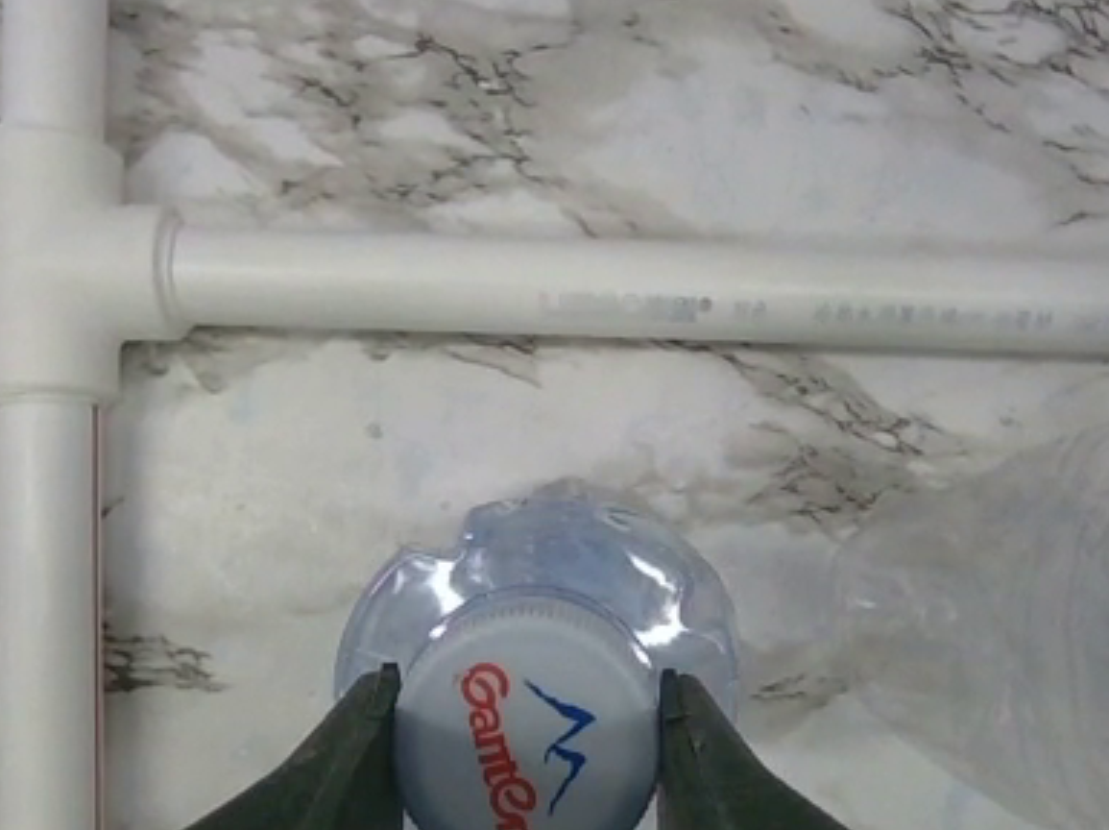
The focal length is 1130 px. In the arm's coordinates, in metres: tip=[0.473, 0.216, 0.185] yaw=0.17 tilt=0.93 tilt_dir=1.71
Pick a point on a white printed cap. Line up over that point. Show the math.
White printed cap: at (522, 776)
Where the gripper would land: (543, 703)
Error right in the picture ≈ -0.002 m
Error up in the picture ≈ -0.007 m
Picture right, in the arm's axes = (cos(yaw), sin(yaw)) = (cos(0.17), sin(0.17)) = (0.986, 0.169)
Picture up, in the arm's axes = (-sin(yaw), cos(yaw)) = (-0.169, 0.986)
Move = error right * picture right + error up * picture up = -0.002 * (0.986, 0.169) + (-0.007) * (-0.169, 0.986) = (-0.001, -0.007) m
Target = tip + move = (0.473, 0.216) + (-0.001, -0.007) = (0.472, 0.209) m
Length of the move = sqrt((-0.001)^2 + (-0.007)^2) = 0.007 m
Lined up already (within 0.02 m)? 0.007 < 0.02, so yes
